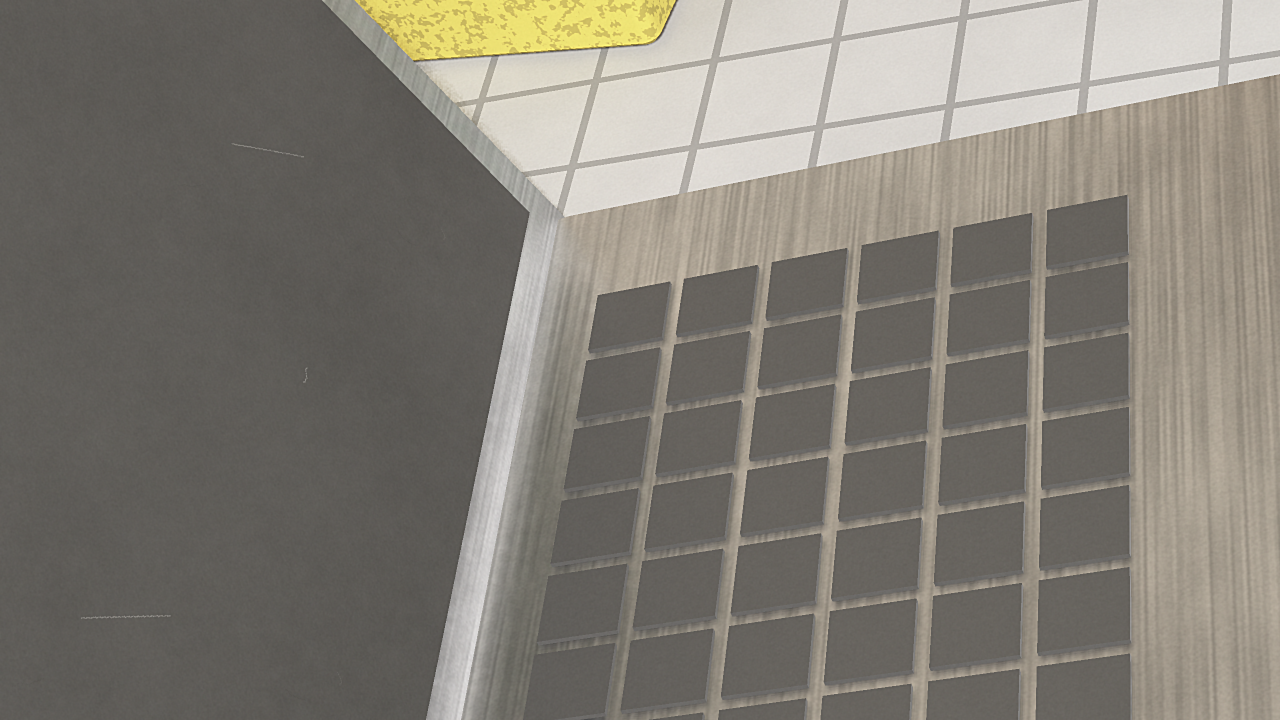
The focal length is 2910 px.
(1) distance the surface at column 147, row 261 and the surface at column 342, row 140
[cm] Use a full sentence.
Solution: Measured in 3D, the distance from the surface at column 147, row 261 to the surface at column 342, row 140 is 7.3 centimeters.
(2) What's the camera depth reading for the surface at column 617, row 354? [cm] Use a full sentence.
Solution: The depth of the surface at column 617, row 354 is 58.7 centimeters.
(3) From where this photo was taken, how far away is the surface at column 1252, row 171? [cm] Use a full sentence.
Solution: Looking through the camera, the surface at column 1252, row 171 is about 55.9 centimeters away.
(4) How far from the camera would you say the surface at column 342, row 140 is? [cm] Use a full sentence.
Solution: Measured from the camera, the surface at column 342, row 140 is 56.8 centimeters away.
